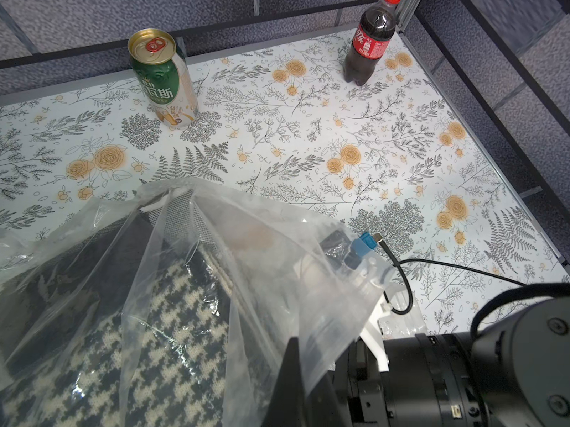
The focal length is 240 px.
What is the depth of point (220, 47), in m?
0.484
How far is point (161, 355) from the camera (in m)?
0.226
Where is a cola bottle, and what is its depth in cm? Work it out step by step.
Position in the image: (374, 33)
Endpoints: (354, 33), (386, 46)
Apparent size = √((386 - 354)² + (46 - 33)²) = 35 px
Actual size ≈ 5.9 cm
Distance = focal length · actual size / apparent size = 240 · 5.9 / 35 = 40.5 cm
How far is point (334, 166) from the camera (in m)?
0.427
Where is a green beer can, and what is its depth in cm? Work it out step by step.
Position in the image: (158, 64)
Endpoints: (143, 87), (186, 66)
Apparent size = √((186 - 143)² + (87 - 66)²) = 48 px
Actual size ≈ 6.2 cm
Distance = focal length · actual size / apparent size = 240 · 6.2 / 48 = 31.0 cm
